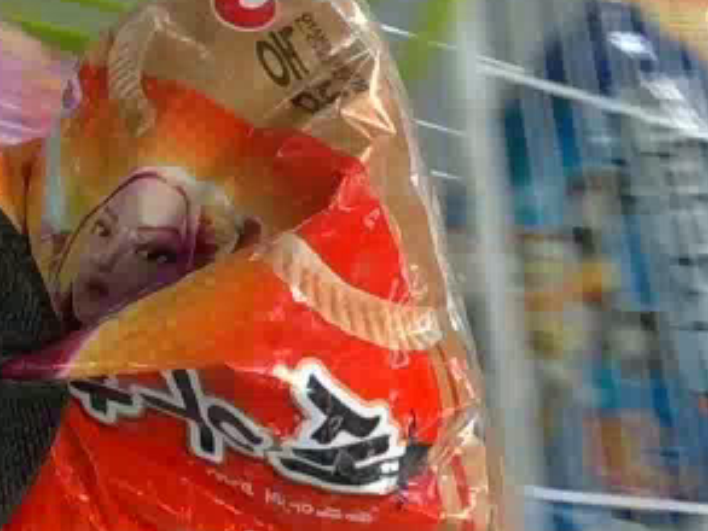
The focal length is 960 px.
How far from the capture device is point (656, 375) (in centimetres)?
43.2

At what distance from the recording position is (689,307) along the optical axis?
0.433 m

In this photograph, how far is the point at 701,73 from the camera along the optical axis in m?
0.469

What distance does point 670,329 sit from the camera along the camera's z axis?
0.434 meters

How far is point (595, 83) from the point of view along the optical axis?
0.484 metres

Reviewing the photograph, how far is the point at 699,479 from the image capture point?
0.412 metres

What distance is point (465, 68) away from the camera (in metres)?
0.352

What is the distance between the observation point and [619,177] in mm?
473

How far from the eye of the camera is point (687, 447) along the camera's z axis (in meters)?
0.418
